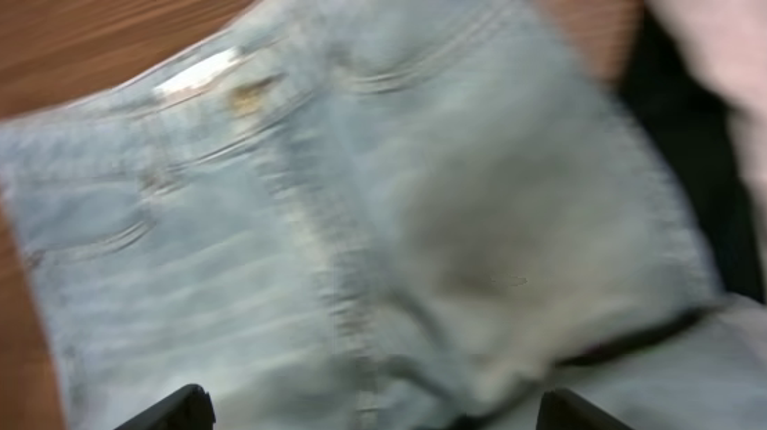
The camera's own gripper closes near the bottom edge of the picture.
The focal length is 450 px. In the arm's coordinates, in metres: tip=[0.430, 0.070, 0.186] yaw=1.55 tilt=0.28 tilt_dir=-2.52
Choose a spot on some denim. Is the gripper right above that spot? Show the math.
Denim: pixel (342, 248)
Going straight down, the gripper lands at: (428, 242)
Offset right in the image ~ -0.055 m
Offset up in the image ~ -0.007 m
Image right, in the arm's axes = (cos(yaw), sin(yaw)) = (cos(1.55), sin(1.55)) = (0.021, 1.000)
Image up, in the arm's axes = (-sin(yaw), cos(yaw)) = (-1.000, 0.021)
Move = offset right * image right + offset up * image up = -0.055 * (0.021, 1.000) + (-0.007) * (-1.000, 0.021) = (0.006, -0.055) m
Goal = tip + move = (0.430, 0.070) + (0.006, -0.055) = (0.436, 0.015) m
Length of the move = sqrt(0.006**2 + (-0.055)**2) = 0.055 m
Lined up (within 0.02 m)? 0.055 >= 0.02, so no
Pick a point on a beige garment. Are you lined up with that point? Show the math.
Beige garment: pixel (748, 39)
Going straight down, the gripper lands at: (428, 242)
Offset right in the image ~ 0.136 m
Offset up in the image ~ 0.103 m
Image right, in the arm's axes = (cos(yaw), sin(yaw)) = (cos(1.55), sin(1.55)) = (0.021, 1.000)
Image up, in the arm's axes = (-sin(yaw), cos(yaw)) = (-1.000, 0.021)
Move = offset right * image right + offset up * image up = 0.136 * (0.021, 1.000) + 0.103 * (-1.000, 0.021) = (-0.100, 0.138) m
Goal = tip + move = (0.430, 0.070) + (-0.100, 0.138) = (0.330, 0.208) m
Length of the move = sqrt((-0.100)**2 + 0.138**2) = 0.170 m
Lined up (within 0.02 m)? 0.170 >= 0.02, so no
